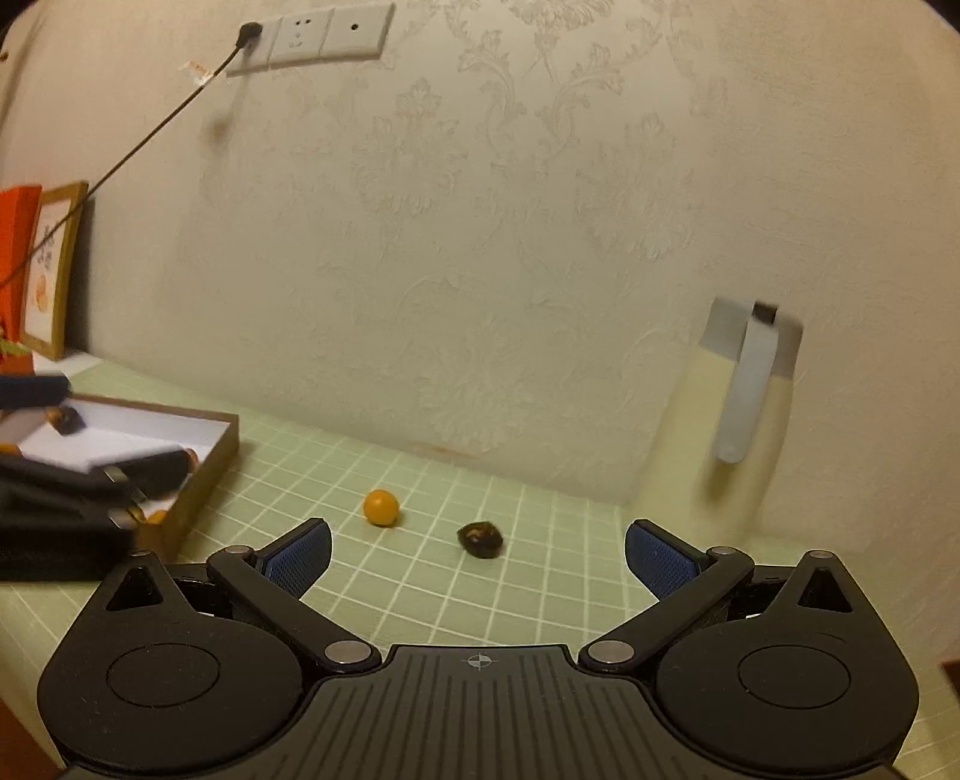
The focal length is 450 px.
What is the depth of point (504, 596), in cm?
34.6
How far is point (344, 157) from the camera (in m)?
0.464
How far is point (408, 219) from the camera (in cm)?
47.7
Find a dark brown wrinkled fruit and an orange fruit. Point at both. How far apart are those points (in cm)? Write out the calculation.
Dark brown wrinkled fruit: pixel (481, 540), depth ≈ 38.2 cm
Orange fruit: pixel (381, 507), depth ≈ 39.4 cm
Gap across the image ≈ 9.3 cm
Depth gap = 39.4 − 38.2 = 1.2 cm
Straight-line distance = √(gap across the image² + depth gap²) = √(9.3² + 1.2²) = 9.4 cm
